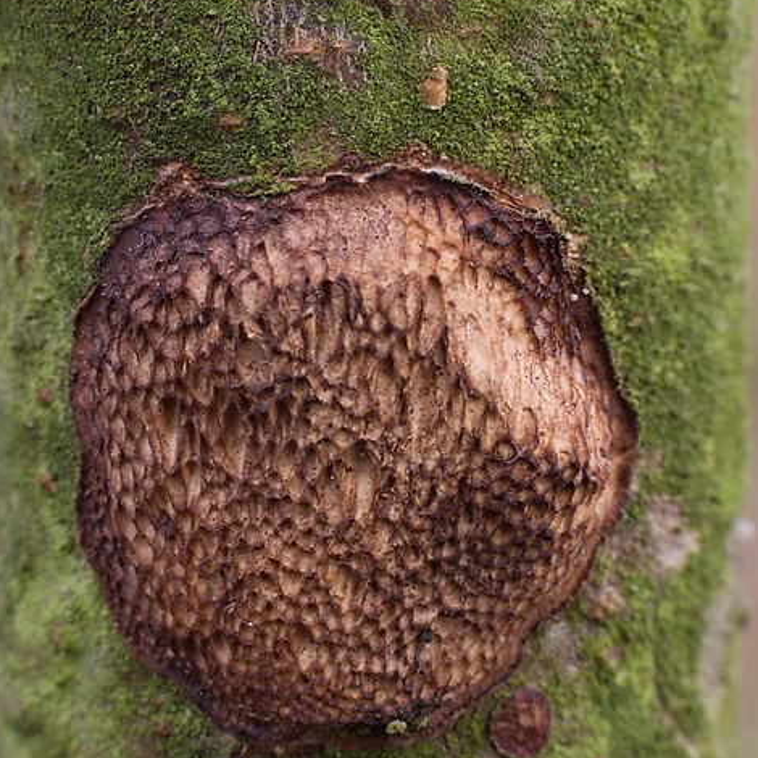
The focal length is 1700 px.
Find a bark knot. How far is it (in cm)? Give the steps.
Location: (342, 445)
Edges: (255, 736), (424, 170)
Apparent span = sqrt((424 - 255)^2 + (736 - 170)^2) = 591 px
Actual span: about 4.6 cm
Depth = focal length * actual span / apparent span = 1700 * 4.6 / 591 = 13.2 cm
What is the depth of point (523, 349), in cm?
13.4
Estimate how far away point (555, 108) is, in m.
0.13
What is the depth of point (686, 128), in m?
0.14
